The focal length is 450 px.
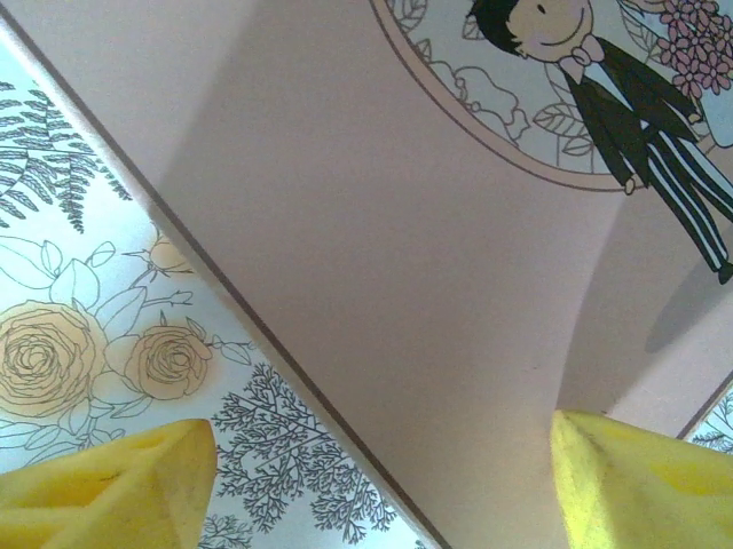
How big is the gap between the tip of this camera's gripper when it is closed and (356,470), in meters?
0.084

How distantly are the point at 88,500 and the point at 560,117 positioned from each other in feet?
0.393

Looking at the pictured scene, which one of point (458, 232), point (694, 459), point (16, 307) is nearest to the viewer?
point (694, 459)

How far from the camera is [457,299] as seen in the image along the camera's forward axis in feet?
0.303

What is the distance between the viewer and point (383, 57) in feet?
0.306

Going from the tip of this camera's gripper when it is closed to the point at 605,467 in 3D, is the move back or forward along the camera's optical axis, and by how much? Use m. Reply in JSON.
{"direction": "back", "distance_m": 0.024}

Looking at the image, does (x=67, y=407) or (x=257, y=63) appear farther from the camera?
(x=67, y=407)

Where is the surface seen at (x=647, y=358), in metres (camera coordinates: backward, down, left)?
(-0.099, 0.019, -0.062)

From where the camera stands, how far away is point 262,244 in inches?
3.35

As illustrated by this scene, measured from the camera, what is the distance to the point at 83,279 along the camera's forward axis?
0.154 metres

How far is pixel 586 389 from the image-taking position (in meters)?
0.095

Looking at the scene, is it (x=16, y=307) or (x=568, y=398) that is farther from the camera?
(x=16, y=307)

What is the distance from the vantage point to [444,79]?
0.315ft

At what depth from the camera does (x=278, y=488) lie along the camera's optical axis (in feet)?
0.527

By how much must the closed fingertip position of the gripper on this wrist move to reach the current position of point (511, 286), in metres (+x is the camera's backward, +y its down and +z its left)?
(-0.001, -0.032, -0.028)

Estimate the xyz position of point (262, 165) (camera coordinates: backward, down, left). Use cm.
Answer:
(-8.6, -2.1, 2.1)

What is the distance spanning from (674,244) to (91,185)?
18.1cm

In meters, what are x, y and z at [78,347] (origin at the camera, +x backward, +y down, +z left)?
(-0.152, 0.025, 0.100)

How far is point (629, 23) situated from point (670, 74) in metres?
0.016

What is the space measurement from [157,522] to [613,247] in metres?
0.105

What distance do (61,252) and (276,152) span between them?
112 millimetres

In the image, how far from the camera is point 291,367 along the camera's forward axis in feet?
0.279

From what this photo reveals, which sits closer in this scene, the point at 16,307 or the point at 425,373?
the point at 425,373

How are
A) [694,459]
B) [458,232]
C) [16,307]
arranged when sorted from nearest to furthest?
[694,459], [458,232], [16,307]

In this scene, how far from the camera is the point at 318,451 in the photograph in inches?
6.50

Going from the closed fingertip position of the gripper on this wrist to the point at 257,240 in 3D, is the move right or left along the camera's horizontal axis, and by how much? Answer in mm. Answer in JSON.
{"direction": "left", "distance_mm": 23}

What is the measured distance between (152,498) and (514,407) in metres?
0.068
